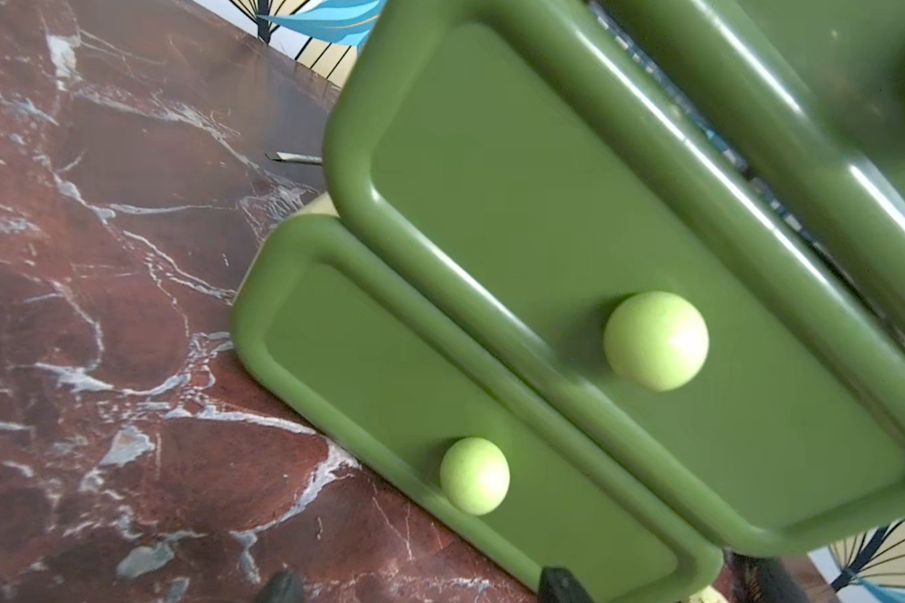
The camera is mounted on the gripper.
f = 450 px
the bottom drawer at x=404, y=406 ahead of fingertips along the gripper's axis	7 cm
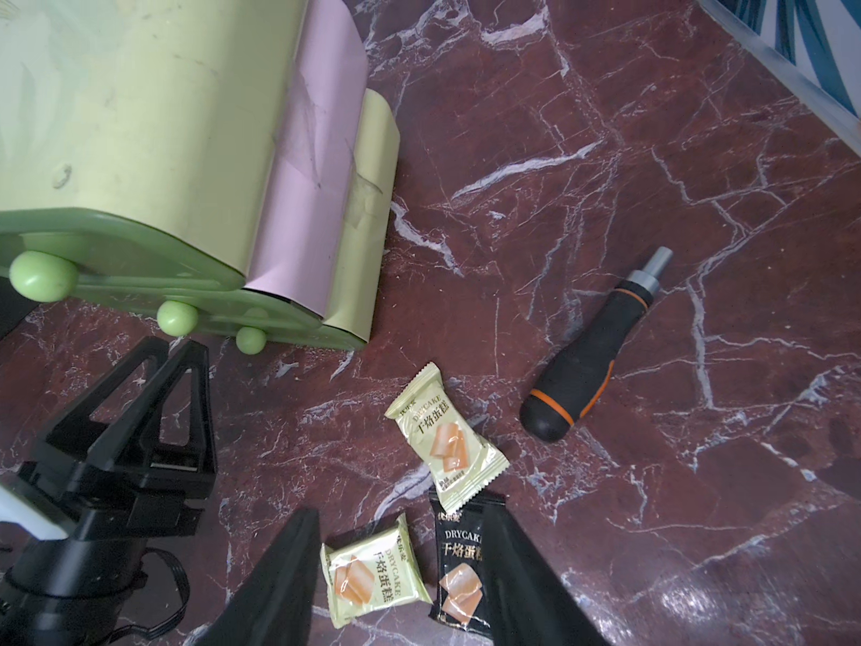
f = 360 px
the black packet at x=461, y=571 ahead of fingertips along the gripper's axis	8 cm
